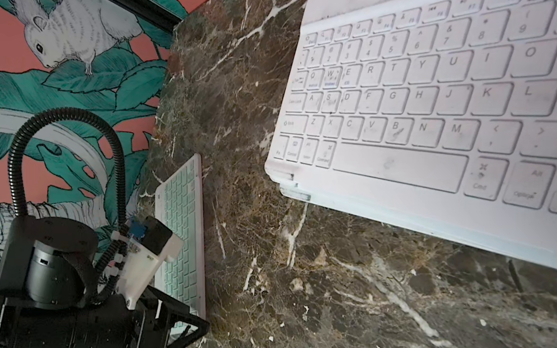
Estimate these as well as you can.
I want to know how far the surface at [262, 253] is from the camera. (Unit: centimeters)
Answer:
approx. 34.1 cm
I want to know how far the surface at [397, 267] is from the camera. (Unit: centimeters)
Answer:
approx. 23.9 cm
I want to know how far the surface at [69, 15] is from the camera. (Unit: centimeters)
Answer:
approx. 61.3 cm
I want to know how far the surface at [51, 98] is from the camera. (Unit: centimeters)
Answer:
approx. 58.9 cm
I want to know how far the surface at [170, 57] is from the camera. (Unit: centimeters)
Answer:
approx. 67.8 cm
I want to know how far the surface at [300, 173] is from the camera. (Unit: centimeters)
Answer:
approx. 26.2 cm
